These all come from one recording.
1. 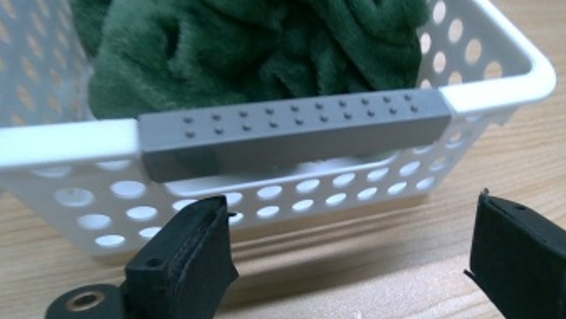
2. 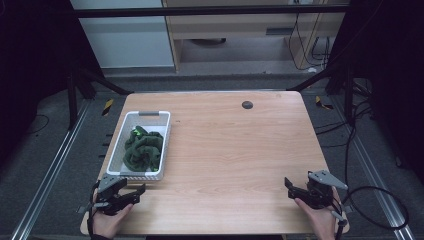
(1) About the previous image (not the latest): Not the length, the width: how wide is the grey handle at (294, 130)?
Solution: ~1.6 cm
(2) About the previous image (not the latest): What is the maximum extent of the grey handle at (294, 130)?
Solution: ~7.9 cm
